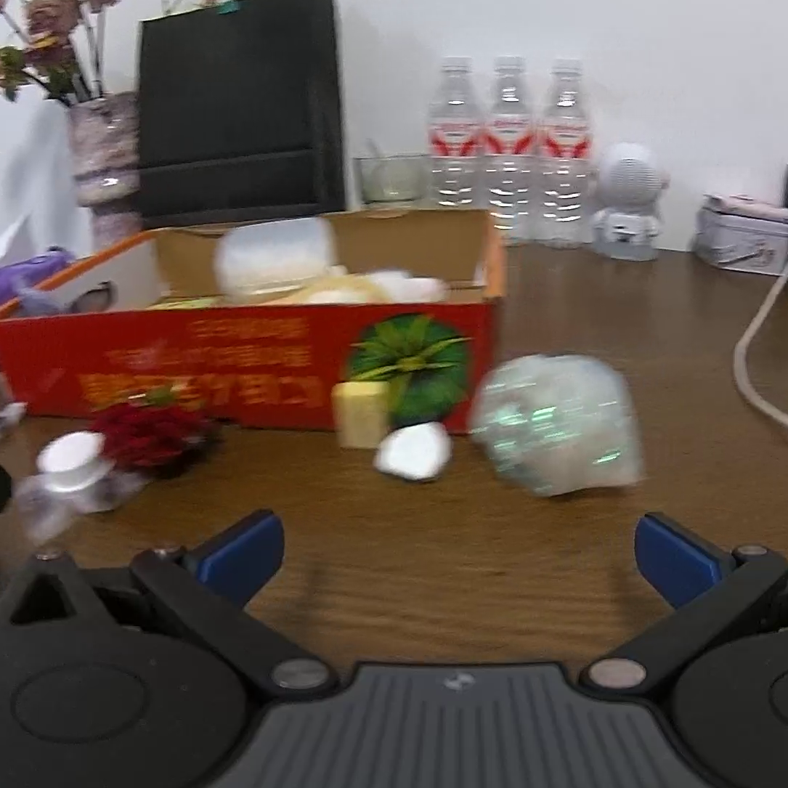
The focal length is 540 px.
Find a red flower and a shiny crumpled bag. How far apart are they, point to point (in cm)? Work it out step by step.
Red flower: at (149, 435), depth ≈ 22.0 cm
Shiny crumpled bag: at (557, 435), depth ≈ 20.5 cm
Offset in the image plane ≈ 18.1 cm
Depth offset = 22.0 - 20.5 = 1.5 cm
Distance = sqrt(offset in the image plane^2 + depth offset^2) = sqrt(18.1^2 + 1.5^2) = 18.2 cm
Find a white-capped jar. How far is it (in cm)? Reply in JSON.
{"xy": [71, 457], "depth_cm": 21.9}
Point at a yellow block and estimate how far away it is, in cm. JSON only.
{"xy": [358, 412], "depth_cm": 24.9}
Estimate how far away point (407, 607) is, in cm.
17.7
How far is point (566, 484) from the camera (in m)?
0.214
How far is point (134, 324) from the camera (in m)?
0.241
